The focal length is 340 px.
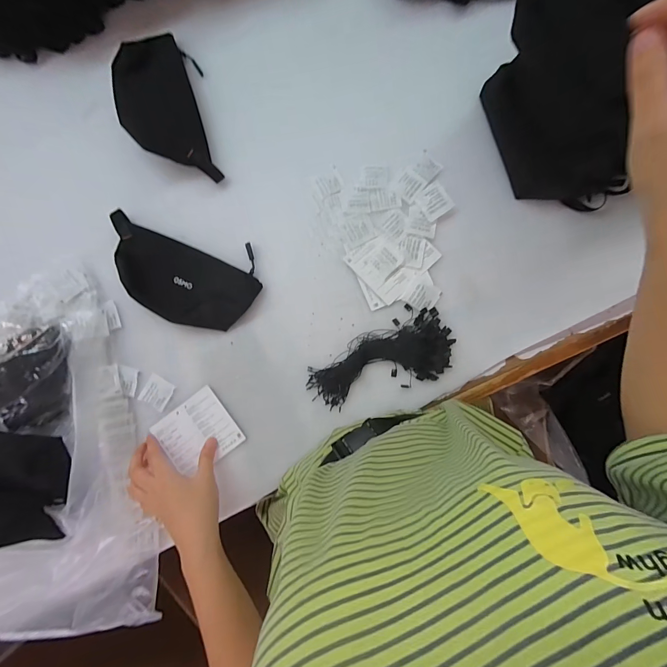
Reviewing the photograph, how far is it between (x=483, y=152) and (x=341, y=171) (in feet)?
0.619

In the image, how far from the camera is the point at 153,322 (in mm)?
461

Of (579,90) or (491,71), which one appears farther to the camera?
(491,71)

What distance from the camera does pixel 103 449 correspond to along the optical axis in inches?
16.88

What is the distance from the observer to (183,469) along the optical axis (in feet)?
1.507

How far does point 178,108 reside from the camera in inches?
18.02

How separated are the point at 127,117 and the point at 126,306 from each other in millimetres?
245

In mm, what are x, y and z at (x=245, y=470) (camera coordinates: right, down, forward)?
(-117, 183, 452)

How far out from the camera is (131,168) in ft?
1.499

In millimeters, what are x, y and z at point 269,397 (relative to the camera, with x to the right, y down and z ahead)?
(-85, 85, 452)

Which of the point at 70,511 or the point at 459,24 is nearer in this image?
the point at 70,511

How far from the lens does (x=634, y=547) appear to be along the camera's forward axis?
0.171 m

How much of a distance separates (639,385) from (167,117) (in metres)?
0.609

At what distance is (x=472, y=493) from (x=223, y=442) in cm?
33.6

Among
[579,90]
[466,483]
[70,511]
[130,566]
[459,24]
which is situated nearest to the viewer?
[466,483]

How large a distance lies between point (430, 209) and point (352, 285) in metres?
0.145

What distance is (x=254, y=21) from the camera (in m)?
0.479

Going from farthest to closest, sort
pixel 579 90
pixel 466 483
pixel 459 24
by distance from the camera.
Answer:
pixel 459 24
pixel 579 90
pixel 466 483

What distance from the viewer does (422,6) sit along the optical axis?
0.472 metres

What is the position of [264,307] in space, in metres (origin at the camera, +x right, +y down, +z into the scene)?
(-0.094, -0.036, 0.461)

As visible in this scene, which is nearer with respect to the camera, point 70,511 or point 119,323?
point 70,511

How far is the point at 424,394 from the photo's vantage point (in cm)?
44.3

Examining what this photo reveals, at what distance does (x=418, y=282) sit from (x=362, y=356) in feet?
0.401
